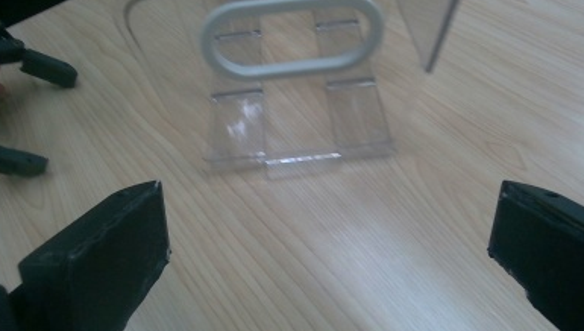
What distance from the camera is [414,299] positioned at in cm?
19.3

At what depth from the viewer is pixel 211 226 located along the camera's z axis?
0.754 feet

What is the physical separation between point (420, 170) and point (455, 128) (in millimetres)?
49

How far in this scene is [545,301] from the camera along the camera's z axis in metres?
0.07

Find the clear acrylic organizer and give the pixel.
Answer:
(295, 88)

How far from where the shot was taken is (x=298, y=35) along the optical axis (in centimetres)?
32.4

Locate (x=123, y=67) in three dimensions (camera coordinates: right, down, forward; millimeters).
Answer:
(-164, -96, 325)

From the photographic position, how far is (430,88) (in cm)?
27.4

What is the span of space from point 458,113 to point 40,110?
36.8 cm

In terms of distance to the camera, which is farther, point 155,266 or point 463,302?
point 463,302

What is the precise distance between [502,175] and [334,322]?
0.15 metres

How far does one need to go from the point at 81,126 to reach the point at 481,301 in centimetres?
33.2

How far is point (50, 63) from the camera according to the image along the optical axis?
29.2 centimetres

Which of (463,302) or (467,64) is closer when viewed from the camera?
(463,302)

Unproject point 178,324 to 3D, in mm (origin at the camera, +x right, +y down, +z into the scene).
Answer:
(-69, 96, 199)

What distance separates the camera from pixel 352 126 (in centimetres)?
26.2

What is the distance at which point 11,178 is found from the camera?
26.9cm

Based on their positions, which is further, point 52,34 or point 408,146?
point 52,34
